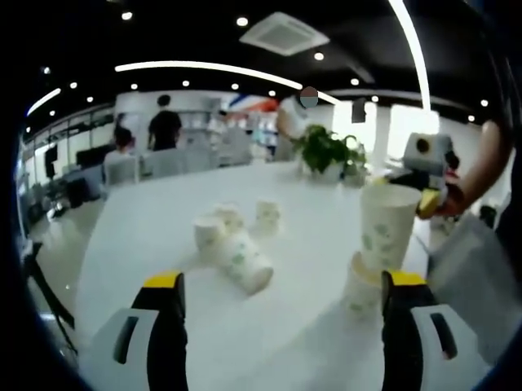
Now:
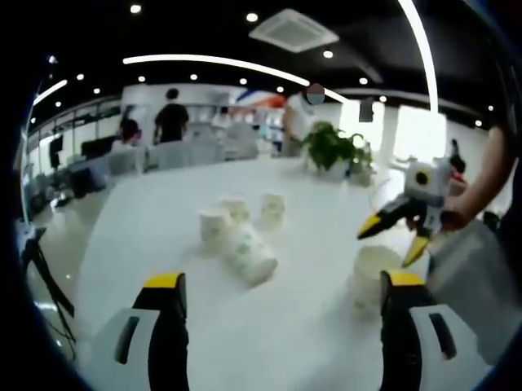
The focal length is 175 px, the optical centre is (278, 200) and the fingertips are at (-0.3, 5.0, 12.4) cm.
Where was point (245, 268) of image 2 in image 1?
[241, 278]
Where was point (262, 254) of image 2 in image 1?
[257, 264]
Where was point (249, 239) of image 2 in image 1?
[244, 249]
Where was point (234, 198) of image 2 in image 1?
[228, 207]
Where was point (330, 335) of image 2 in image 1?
[328, 340]
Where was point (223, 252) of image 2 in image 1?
[218, 263]
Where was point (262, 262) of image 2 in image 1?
[258, 272]
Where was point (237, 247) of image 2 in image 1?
[232, 257]
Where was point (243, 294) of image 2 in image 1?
[241, 302]
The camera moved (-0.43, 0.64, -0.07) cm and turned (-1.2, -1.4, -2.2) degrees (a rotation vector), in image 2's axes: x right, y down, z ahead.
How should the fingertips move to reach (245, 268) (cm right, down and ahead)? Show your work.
Same point in image 1: (241, 278)
Lens distortion: small
Corrected for the turn = (241, 278) rotated by (1.2, 1.4, 2.2) degrees = (243, 272)
Parallax in y = 272 - 268 = 4 px, too small to triangulate
Depth ≈ 24.6 cm
Right of the camera ≈ -5.0 cm
Down from the camera ≈ 10.3 cm
Offset = (right, down, depth) - fingertips = (-5.0, 10.3, 24.6) - (-0.3, 5.0, 12.4) = (-4.7, 5.3, 12.2) cm
Between the fingers? no
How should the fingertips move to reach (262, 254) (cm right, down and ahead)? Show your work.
Same point in image 1: (257, 264)
Lens distortion: small
Corrected for the turn = (257, 264) rotated by (1.2, 1.4, 2.2) degrees = (259, 259)
Parallax in y = 259 - 254 = 5 px, too small to triangulate
Depth ≈ 24.9 cm
Right of the camera ≈ -2.4 cm
Down from the camera ≈ 8.1 cm
Offset = (right, down, depth) - fingertips = (-2.4, 8.1, 24.9) - (-0.3, 5.0, 12.4) = (-2.1, 3.1, 12.5) cm
Between the fingers? no
